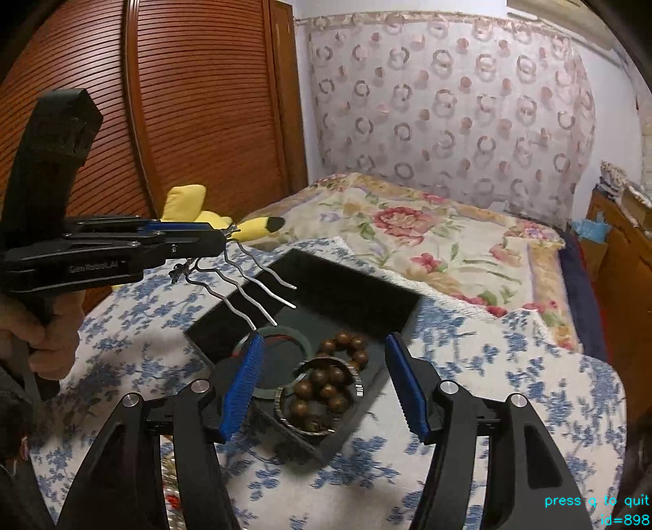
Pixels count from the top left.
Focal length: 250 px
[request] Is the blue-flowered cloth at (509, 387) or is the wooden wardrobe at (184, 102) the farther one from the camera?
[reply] The wooden wardrobe.
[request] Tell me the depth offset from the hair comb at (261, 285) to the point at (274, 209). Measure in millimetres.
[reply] About 830 millimeters.
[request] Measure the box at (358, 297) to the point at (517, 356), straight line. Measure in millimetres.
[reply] About 162 millimeters.
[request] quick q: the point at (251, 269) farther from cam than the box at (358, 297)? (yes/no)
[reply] Yes.
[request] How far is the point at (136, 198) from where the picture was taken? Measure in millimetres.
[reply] About 669 millimeters.
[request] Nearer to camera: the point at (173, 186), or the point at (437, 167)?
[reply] The point at (173, 186).
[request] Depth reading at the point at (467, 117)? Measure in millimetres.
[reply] About 1300 millimeters.
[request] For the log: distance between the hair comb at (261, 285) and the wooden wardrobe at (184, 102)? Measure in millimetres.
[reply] About 903 millimeters.
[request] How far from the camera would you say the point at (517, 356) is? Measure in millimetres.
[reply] About 171 millimeters.
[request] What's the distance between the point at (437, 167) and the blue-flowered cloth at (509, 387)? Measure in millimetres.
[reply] About 1894 millimeters.
